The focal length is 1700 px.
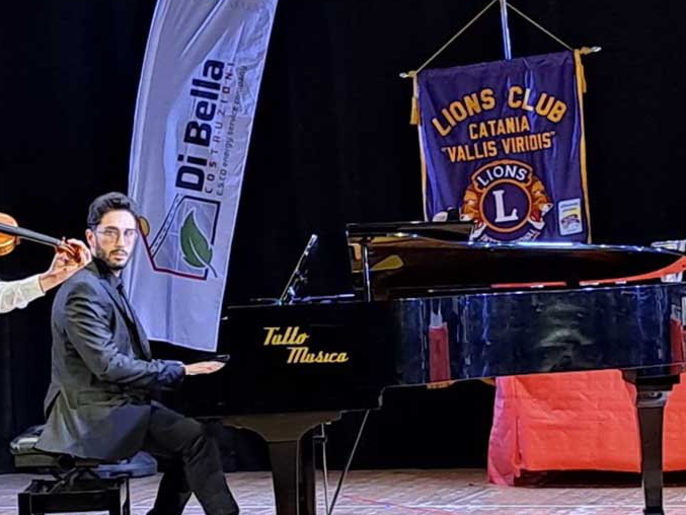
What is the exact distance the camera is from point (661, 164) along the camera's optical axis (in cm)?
787

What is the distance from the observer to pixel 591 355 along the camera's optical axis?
5.14 metres

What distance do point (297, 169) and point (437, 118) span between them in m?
0.79

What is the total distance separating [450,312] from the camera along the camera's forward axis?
4913 mm

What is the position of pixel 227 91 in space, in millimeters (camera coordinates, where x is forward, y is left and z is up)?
(8183, 554, 795)

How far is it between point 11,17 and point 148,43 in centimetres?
107

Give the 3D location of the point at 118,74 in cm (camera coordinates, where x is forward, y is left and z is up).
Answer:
(873, 115, 93)

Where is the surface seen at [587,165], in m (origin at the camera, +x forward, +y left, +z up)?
(8.00, -1.15, 0.43)

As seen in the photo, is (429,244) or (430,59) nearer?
(429,244)

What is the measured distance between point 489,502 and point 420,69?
227 centimetres

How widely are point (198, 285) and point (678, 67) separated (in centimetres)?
248

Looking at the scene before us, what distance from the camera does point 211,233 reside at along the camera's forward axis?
818 cm

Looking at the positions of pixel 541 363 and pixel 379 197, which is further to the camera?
pixel 379 197

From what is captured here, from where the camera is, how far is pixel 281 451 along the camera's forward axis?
487 centimetres

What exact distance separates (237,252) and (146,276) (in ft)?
2.00

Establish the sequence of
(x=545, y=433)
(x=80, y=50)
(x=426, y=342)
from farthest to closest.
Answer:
(x=80, y=50)
(x=545, y=433)
(x=426, y=342)

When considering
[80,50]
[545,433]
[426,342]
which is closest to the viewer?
[426,342]

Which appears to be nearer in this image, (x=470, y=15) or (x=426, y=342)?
(x=426, y=342)

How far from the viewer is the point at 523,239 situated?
800 cm

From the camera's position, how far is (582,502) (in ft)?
22.4

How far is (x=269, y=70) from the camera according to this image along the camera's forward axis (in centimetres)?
851

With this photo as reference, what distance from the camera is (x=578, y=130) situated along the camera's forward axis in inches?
308

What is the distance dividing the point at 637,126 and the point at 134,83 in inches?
102
